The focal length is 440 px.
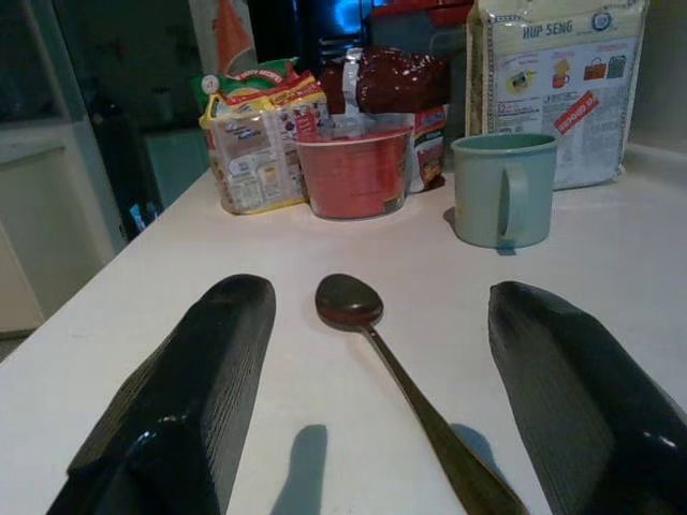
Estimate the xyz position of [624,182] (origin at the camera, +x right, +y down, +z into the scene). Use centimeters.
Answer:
(30.0, -8.3, 47.1)

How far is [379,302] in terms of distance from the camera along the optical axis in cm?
28.6

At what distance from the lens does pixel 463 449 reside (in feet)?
0.585

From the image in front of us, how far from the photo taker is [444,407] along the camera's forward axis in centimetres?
20.2

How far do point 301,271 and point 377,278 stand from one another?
0.068 m

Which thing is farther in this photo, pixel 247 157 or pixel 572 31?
pixel 247 157

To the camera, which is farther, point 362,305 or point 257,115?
point 257,115

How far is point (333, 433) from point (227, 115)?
1.312 feet

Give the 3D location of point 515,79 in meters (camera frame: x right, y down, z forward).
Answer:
(0.163, -0.174, 0.421)

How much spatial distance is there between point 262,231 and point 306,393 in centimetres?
27.2

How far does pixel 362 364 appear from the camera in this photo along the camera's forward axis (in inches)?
9.37

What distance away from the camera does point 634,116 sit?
486mm

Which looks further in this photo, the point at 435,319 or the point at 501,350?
the point at 435,319

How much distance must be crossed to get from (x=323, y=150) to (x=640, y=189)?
12.96 inches

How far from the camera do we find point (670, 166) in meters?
0.441

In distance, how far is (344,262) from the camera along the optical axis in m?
0.366

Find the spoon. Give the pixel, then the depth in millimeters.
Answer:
(370, 334), 259 millimeters

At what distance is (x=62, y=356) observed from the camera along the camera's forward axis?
278 mm
